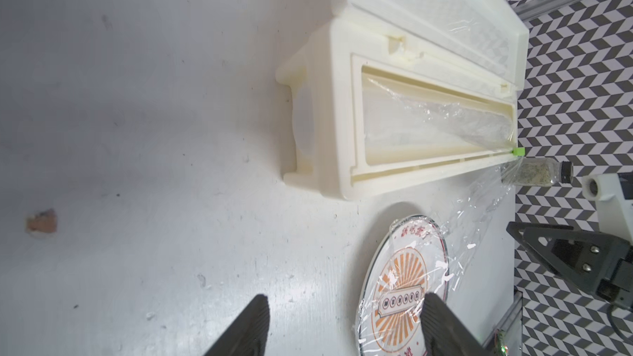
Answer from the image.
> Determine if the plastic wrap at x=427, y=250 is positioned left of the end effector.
nope
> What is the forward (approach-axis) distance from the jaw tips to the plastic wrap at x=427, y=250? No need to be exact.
The axial distance from the jaws to the plastic wrap at x=427, y=250 is 18cm.
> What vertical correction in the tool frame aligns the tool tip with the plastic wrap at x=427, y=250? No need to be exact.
For the arm to point straight at the plastic wrap at x=427, y=250, its up/down shift in the gripper's own frame is 17cm down.
